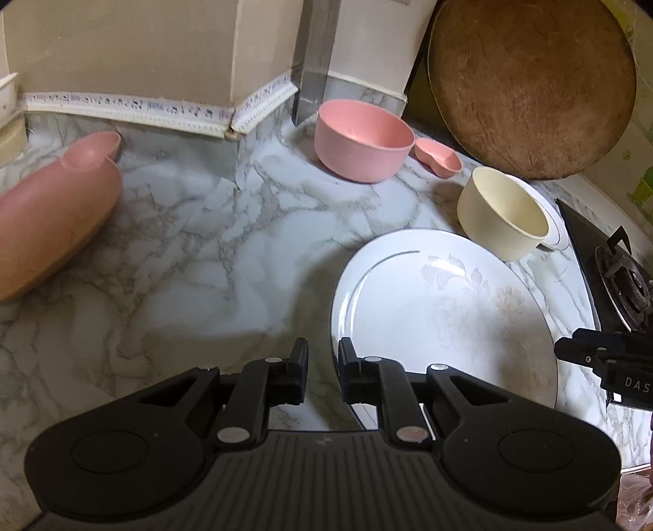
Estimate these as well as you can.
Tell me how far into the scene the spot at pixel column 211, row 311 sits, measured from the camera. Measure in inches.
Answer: 8.3 in
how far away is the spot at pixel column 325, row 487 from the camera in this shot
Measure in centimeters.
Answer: 4.5 cm
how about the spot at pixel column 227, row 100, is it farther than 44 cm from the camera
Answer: no
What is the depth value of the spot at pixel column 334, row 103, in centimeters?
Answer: 32.7 cm
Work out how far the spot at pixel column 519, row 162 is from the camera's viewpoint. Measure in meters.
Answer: 0.425 m
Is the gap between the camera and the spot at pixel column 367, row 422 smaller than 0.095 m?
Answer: no
